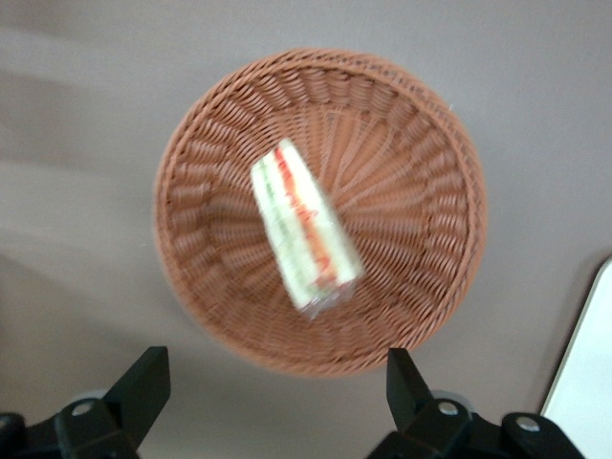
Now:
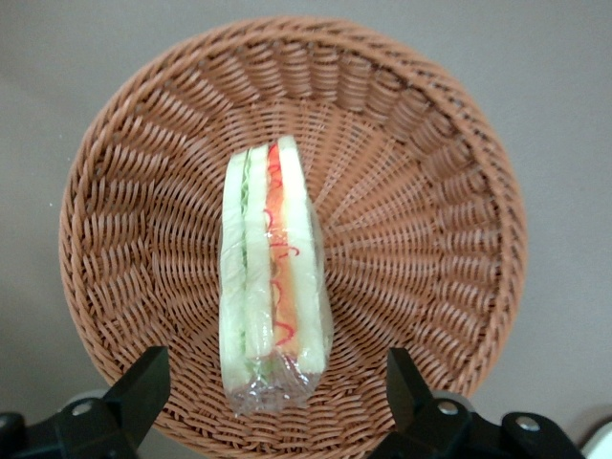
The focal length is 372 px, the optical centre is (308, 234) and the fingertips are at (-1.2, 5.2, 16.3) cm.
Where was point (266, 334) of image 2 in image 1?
[312, 267]
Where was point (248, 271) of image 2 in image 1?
[288, 235]
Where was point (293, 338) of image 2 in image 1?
[329, 264]
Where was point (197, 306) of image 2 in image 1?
[266, 279]
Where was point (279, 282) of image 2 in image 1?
[311, 235]
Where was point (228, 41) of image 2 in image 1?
[223, 92]
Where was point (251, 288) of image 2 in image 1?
[294, 244]
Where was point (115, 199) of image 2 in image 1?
[186, 224]
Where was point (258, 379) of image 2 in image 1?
[316, 295]
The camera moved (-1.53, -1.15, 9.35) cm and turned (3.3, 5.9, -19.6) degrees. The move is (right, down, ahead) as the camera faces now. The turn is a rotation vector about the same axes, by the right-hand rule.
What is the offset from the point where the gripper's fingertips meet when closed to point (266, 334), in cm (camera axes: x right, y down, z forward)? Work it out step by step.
In image 1: (312, 267)
Lens distortion: small
With the camera's turn undone = (312, 267) rotated by (-3.3, -5.9, 19.6) degrees = (259, 281)
Parallax in y = 281 − 334 = -53 px
Pixels from centre = 281 − 234 = 47 px
Depth = (focal length × move down − pixels from centre × move ahead) / parallax = (372 × (-1.15) − 47 × 9.35) / (-53) = (-427.8 − 439.45) / (-53) = -867.25 / (-53) = 16.4 cm
Right of the camera = (x − centre x) × depth / focal length = (266 − 308) × 16.4 / 372 = -1.9 cm
Down from the camera = (y − centre y) × depth / focal length = (334 − 234) × 16.4 / 372 = 4.4 cm
Offset = (right, down, depth) − fingertips = (-1.9, 4.4, 16.4) − (-1.2, 5.2, 16.3) = (-0.7, -0.8, 0.1) cm
Between the fingers? yes
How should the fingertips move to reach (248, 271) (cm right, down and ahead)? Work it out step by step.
In image 1: (288, 235)
Lens distortion: small
With the camera's turn undone = (288, 235) rotated by (-3.3, -5.9, 19.6) degrees = (247, 243)
Parallax in y = 243 − 271 = -28 px
Pixels from centre = 243 − 234 = 9 px
Depth = (focal length × move down − pixels from centre × move ahead) / parallax = (372 × (-1.15) − 9 × 9.35) / (-28) = (-427.8 − 84.15) / (-28) = -511.95 / (-28) = 18.3 cm
Right of the camera = (x − centre x) × depth / focal length = (248 − 308) × 18.3 / 372 = -3.0 cm
Down from the camera = (y − centre y) × depth / focal length = (271 − 234) × 18.3 / 372 = 1.8 cm
Offset = (right, down, depth) − fingertips = (-3.0, 1.8, 18.3) − (-1.2, 5.2, 16.3) = (-1.8, -3.4, 2.0) cm
Between the fingers? no
